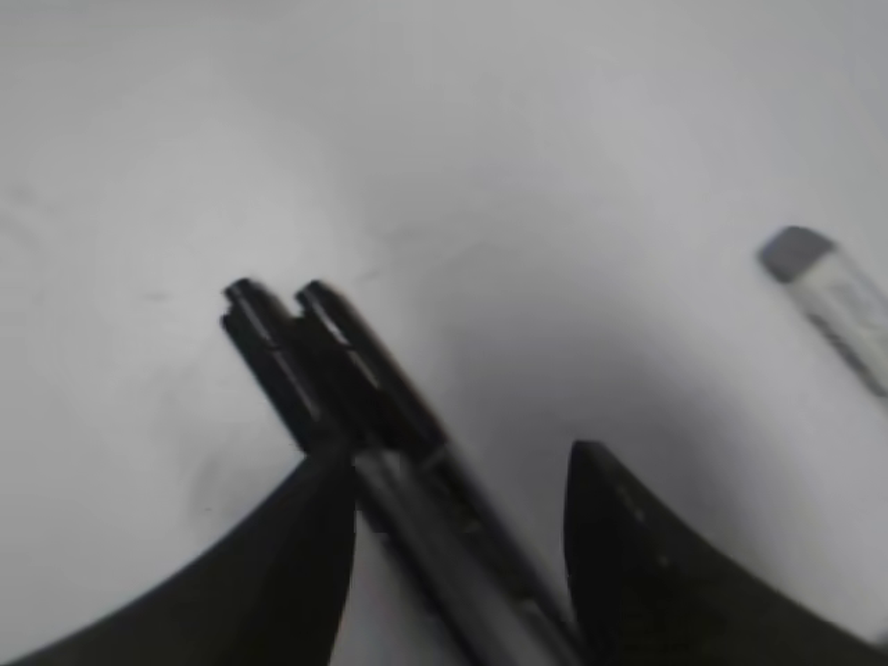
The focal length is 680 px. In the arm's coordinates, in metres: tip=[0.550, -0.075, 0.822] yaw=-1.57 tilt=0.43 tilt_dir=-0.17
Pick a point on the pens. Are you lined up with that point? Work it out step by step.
Pens: at (364, 353)
Spot straight below the gripper: (439, 449)
Error right in the image ≈ -0.018 m
Error up in the image ≈ 0.023 m
Image right, in the arm's axes = (cos(yaw), sin(yaw)) = (cos(-1.57), sin(-1.57)) = (0.001, -1.000)
Image up, in the arm's axes = (-sin(yaw), cos(yaw)) = (1.000, 0.001)
Move = error right · image right + error up · image up = -0.018 · (0.001, -1.000) + 0.023 · (1.000, 0.001) = (0.023, 0.018) m
Target = tip + move = (0.550, -0.075) + (0.023, 0.018) = (0.573, -0.057) m
Distance to move = √(0.023² + 0.018²) = 0.029 m
Lined up (within 0.02 m)? 0.029 ≥ 0.02, so no
